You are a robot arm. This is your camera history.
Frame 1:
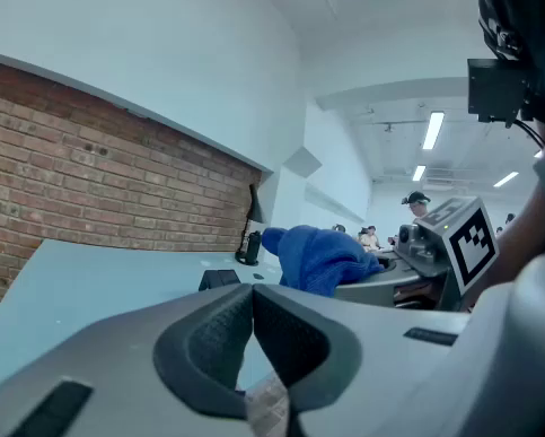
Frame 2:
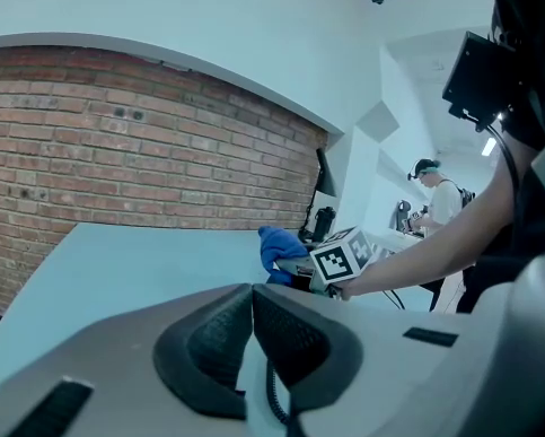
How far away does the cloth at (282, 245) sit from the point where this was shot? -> 0.37 meters
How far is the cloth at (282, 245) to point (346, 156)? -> 0.85 meters
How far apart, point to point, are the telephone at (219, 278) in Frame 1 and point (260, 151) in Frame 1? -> 0.85 meters
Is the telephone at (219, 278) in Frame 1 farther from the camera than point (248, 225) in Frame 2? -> nope
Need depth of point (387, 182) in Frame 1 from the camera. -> 4.52 meters
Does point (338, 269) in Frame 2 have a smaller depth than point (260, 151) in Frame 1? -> yep
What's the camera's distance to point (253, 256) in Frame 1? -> 1.04 meters
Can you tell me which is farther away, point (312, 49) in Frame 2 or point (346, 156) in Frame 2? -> point (346, 156) in Frame 2
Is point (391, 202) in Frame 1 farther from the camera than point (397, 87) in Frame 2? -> yep
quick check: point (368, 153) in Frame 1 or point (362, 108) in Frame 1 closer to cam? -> point (362, 108) in Frame 1
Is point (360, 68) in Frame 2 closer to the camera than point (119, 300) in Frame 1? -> nope
